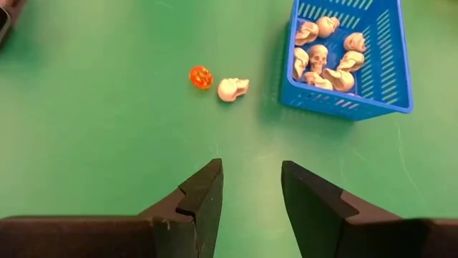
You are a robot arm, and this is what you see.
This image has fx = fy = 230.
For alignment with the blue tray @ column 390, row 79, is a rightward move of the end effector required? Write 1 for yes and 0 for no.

1

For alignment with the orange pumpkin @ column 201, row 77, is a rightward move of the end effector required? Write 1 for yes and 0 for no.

0

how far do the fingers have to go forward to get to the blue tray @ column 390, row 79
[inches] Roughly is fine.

Approx. 5 inches.

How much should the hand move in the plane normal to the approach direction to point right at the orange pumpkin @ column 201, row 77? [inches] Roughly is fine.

It's 2 inches left and 1 inch up in the gripper's frame.

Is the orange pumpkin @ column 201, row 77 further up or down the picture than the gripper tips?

In the picture, the orange pumpkin @ column 201, row 77 appears further up.

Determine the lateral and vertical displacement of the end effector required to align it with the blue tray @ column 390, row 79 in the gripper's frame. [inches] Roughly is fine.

The alignment correction needed for the blue tray @ column 390, row 79 in the gripper frame is 6 inches right and 1 inch up.

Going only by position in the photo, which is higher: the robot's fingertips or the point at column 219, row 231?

In the photo, the robot's fingertips appear higher than the point at column 219, row 231.

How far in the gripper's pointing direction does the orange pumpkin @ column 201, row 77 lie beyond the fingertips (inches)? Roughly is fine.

That'd be 6 inches.

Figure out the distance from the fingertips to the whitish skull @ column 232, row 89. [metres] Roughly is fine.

About 0.13 metres.

